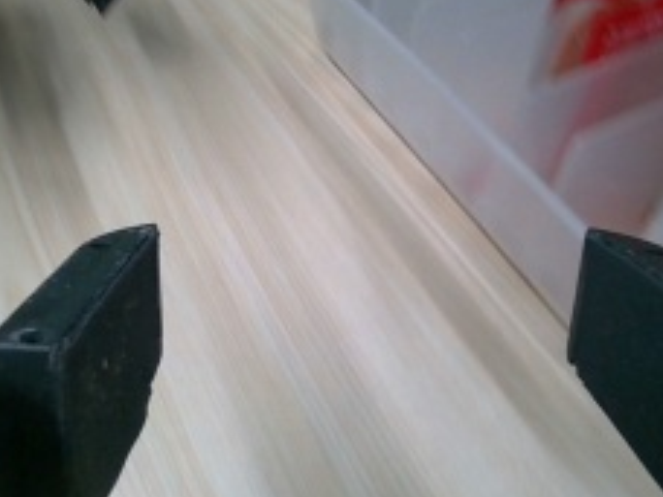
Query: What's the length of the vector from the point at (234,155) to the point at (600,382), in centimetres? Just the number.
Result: 18
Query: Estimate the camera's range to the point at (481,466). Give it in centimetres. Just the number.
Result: 18
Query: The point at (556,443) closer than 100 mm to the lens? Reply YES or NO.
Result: NO
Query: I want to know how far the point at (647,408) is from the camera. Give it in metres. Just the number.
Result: 0.08
